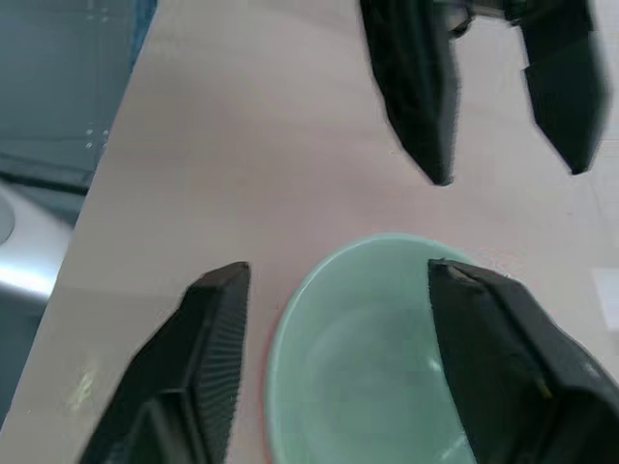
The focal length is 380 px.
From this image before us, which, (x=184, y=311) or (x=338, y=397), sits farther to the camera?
(x=338, y=397)

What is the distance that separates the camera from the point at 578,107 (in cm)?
14.8

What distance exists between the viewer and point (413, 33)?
103 mm

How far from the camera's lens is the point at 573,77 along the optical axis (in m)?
0.149

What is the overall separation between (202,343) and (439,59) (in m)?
0.094

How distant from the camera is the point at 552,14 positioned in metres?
0.150

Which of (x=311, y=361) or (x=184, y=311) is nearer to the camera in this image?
(x=184, y=311)

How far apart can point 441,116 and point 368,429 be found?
158 millimetres

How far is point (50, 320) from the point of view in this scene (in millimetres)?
182

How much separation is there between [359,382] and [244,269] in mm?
130

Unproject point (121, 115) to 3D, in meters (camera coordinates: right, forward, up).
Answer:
(-0.115, 0.237, 0.073)

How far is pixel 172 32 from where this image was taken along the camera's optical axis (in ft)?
0.900

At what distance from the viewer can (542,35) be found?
0.154 meters

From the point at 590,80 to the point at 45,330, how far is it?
0.259 metres

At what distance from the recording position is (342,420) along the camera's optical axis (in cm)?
19.0

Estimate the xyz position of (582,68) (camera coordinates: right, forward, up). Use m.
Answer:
(0.108, 0.147, 0.064)

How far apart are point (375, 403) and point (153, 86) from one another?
0.239 meters

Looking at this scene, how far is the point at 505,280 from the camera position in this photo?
76 millimetres

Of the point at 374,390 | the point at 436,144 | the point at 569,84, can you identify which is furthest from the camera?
the point at 374,390

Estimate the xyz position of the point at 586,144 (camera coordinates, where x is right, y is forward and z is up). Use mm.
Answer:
(110, 147, 34)

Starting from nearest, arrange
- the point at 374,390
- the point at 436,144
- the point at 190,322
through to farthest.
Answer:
the point at 190,322 → the point at 436,144 → the point at 374,390
